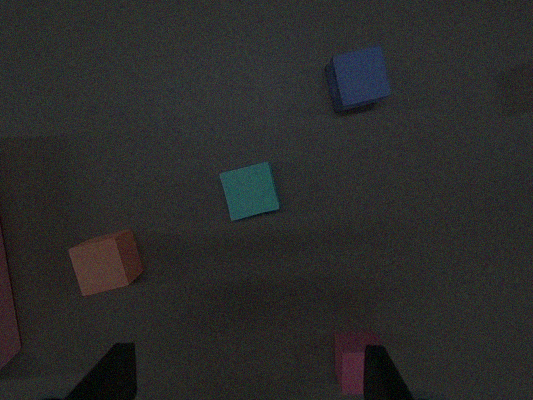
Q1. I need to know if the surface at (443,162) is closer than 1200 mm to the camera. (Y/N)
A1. Y

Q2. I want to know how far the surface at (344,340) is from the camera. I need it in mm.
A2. 531 mm

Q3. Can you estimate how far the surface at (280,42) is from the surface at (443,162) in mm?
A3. 271 mm

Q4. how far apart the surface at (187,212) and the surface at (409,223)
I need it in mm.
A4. 307 mm

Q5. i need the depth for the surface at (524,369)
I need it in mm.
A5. 556 mm

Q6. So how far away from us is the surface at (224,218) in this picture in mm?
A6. 534 mm

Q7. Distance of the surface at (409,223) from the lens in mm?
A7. 532 mm

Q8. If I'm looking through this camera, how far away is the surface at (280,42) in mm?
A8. 506 mm

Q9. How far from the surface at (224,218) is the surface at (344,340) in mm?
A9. 237 mm

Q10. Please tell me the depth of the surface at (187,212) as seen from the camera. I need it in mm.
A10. 533 mm

